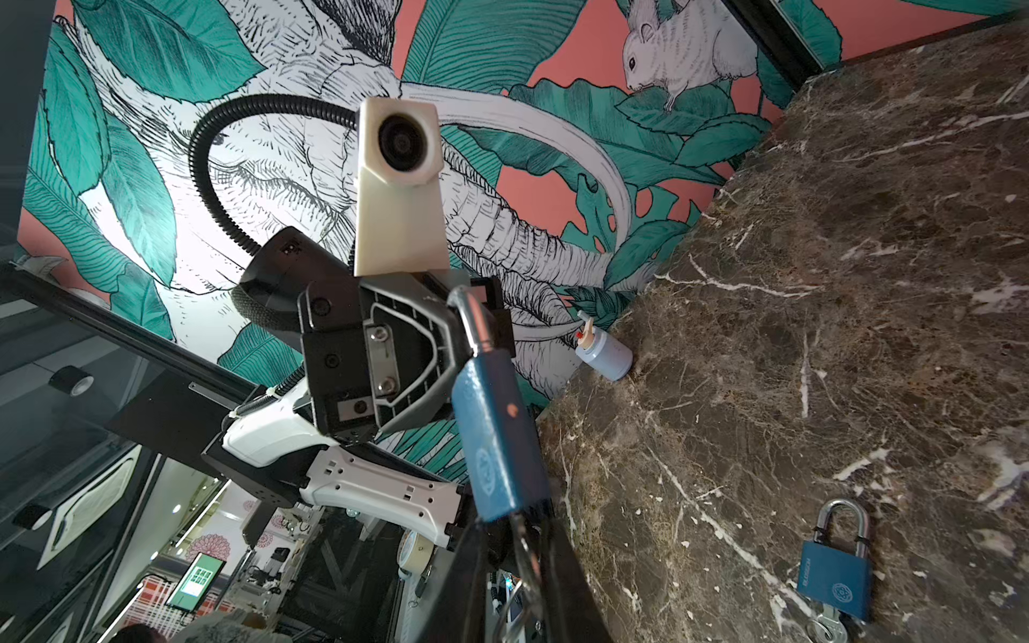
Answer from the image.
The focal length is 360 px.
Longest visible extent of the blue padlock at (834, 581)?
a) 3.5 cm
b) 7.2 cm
b)
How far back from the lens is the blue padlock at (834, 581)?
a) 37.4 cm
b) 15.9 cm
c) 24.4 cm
c)
